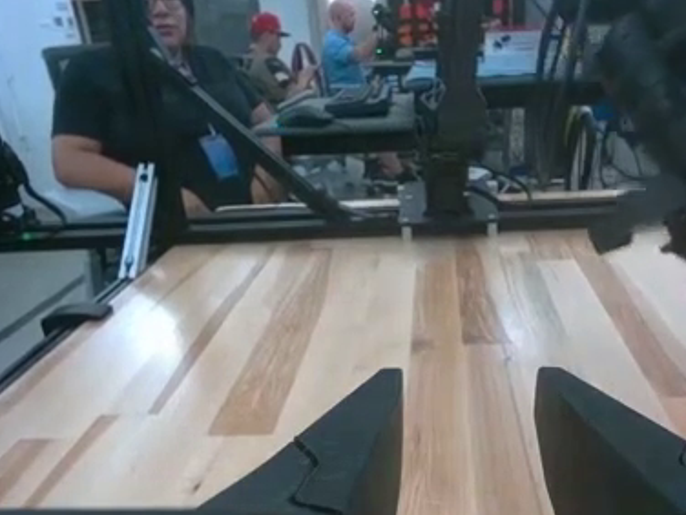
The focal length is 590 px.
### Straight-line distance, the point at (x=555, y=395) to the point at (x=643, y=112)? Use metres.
0.330

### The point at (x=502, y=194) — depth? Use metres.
0.820

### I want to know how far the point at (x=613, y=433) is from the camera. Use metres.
0.072

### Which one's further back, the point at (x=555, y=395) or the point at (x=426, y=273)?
point at (x=426, y=273)

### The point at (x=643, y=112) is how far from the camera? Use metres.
0.356

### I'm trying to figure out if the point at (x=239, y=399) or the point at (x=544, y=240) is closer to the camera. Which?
point at (x=239, y=399)

